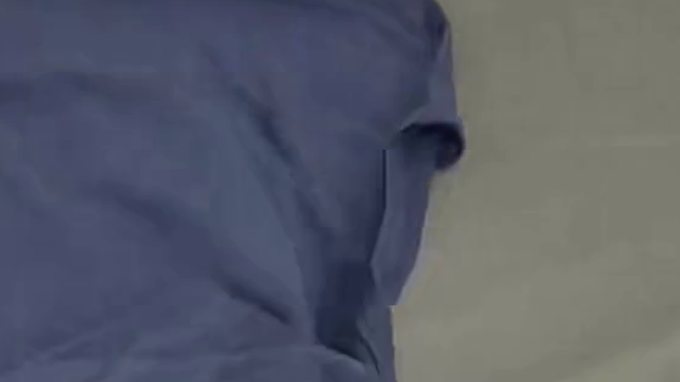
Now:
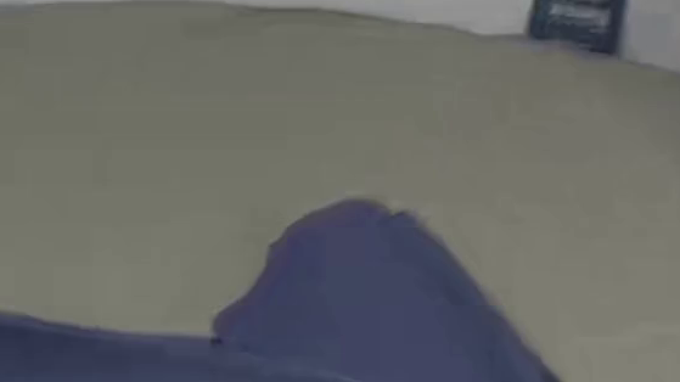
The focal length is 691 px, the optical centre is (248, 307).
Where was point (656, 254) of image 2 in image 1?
[629, 65]
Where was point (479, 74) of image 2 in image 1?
out of view
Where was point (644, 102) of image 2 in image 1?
out of view
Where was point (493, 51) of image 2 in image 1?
out of view
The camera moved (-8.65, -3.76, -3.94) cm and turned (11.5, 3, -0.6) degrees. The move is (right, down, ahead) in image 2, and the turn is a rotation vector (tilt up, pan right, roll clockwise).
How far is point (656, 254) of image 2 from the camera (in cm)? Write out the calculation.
Same point in image 1: (629, 65)
Lens distortion: too large to triangulate
Depth: about 51.3 cm
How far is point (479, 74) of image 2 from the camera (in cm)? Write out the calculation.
Same point in image 1: out of view, so can't triangulate
Depth: about 82.9 cm
